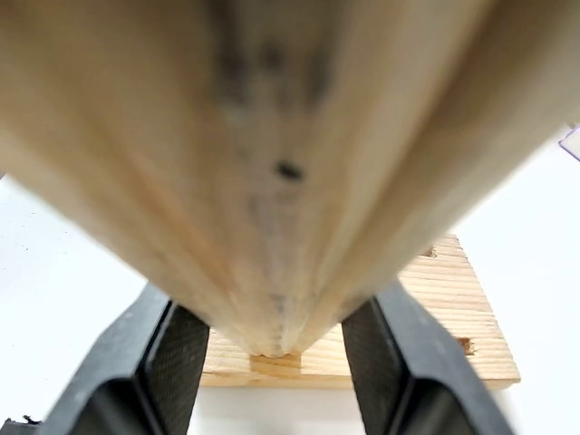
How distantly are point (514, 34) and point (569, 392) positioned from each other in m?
0.302

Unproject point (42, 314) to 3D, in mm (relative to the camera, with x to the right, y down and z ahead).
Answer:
(-163, 55, 183)

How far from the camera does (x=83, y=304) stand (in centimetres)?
19.1

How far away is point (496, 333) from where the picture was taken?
158 millimetres

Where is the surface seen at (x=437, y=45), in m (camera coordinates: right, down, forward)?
(0.015, -0.019, 0.027)

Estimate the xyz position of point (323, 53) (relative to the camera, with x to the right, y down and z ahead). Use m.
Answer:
(0.004, -0.018, 0.027)

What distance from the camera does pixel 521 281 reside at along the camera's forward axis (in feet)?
0.856

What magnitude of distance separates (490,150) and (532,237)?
1.166 feet

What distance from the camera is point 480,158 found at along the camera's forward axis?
3.6 centimetres

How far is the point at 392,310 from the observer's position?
0.211 ft

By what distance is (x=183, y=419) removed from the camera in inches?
2.80

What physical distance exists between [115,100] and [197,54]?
0.011 metres

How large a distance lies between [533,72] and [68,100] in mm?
51

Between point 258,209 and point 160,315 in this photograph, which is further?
point 160,315

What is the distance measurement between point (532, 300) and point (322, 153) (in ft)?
1.042

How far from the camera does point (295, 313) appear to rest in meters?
0.067

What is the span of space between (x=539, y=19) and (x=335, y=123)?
0.022 metres

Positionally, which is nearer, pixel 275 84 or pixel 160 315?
pixel 275 84

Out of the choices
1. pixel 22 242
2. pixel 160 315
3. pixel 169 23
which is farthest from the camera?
pixel 22 242

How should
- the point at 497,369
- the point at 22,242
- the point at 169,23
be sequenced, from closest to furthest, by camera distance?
the point at 169,23 → the point at 497,369 → the point at 22,242

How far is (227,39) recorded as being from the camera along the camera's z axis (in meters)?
0.026

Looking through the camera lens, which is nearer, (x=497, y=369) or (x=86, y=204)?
(x=86, y=204)

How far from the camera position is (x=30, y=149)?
0.112ft
